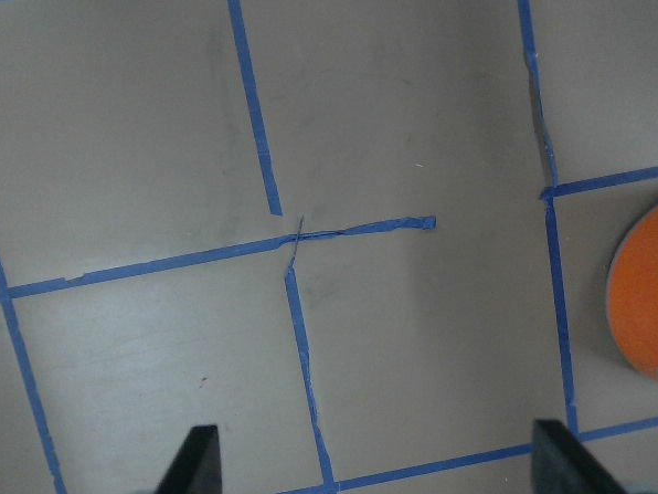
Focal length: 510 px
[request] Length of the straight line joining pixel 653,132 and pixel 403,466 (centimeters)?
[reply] About 37.8 cm.
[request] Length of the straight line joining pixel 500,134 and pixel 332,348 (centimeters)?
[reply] About 24.0 cm.
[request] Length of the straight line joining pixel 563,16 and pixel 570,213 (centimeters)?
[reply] About 16.9 cm.
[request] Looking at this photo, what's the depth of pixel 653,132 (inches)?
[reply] Roughly 17.7 in.
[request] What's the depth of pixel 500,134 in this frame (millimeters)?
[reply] It's roughly 444 mm from the lens.
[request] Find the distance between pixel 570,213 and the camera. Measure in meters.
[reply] I'd estimate 0.456 m.
